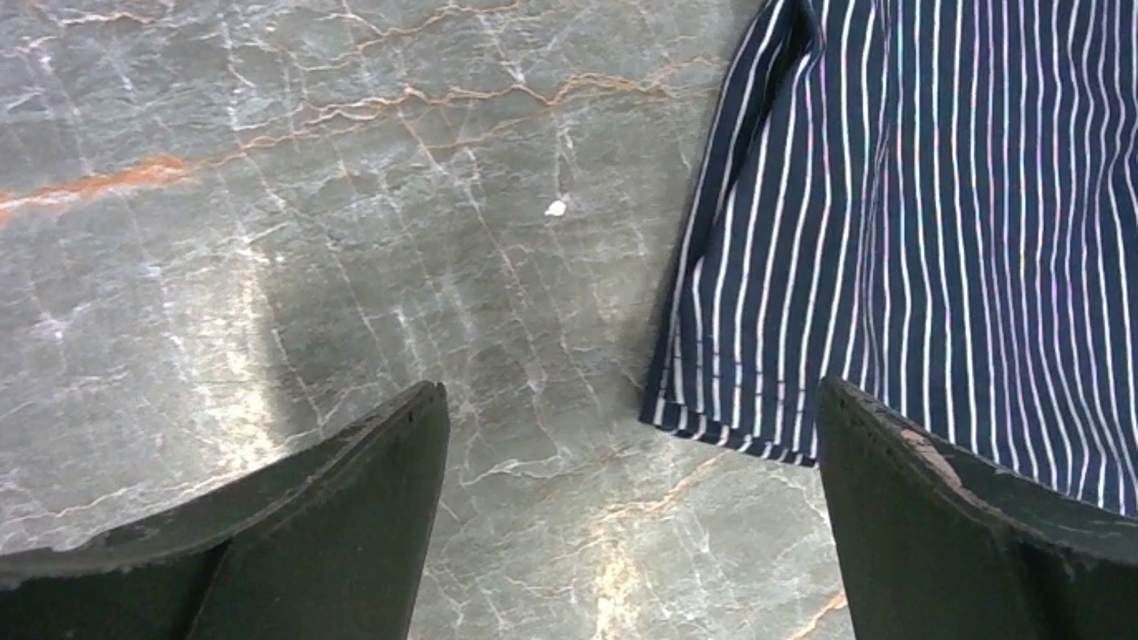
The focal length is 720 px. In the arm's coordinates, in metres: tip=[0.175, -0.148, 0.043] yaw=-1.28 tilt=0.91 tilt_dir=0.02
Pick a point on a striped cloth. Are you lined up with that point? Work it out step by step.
Striped cloth: at (936, 244)
Where the gripper would land if it went straight down: (586, 380)
Error right in the image ≈ 0.104 m
Error up in the image ≈ 0.036 m
Image right, in the arm's axes = (cos(yaw), sin(yaw)) = (cos(-1.28), sin(-1.28)) = (0.287, -0.958)
Image up, in the arm's axes = (-sin(yaw), cos(yaw)) = (0.958, 0.287)
Move = error right * image right + error up * image up = 0.104 * (0.287, -0.958) + 0.036 * (0.958, 0.287) = (0.064, -0.089) m
Target = tip + move = (0.175, -0.148) + (0.064, -0.089) = (0.239, -0.237) m
Distance to move = sqrt(0.064^2 + (-0.089)^2) = 0.110 m
Lined up (within 0.02 m)? 0.110 >= 0.02, so no
